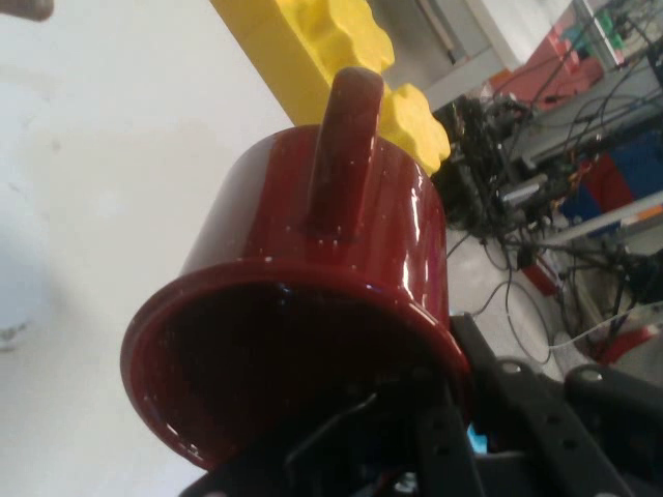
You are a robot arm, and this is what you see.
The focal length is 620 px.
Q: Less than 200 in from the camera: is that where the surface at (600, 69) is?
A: yes
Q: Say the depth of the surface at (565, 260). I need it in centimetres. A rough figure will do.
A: The surface at (565, 260) sits about 276 cm away.
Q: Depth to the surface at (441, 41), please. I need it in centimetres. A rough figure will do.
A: Close to 280 cm.
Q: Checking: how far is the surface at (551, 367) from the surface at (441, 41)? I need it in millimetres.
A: About 1479 mm apart.
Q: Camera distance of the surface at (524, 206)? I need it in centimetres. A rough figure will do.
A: Somewhere near 210 cm.
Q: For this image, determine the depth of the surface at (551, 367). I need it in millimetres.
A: Somewhere near 2265 mm.
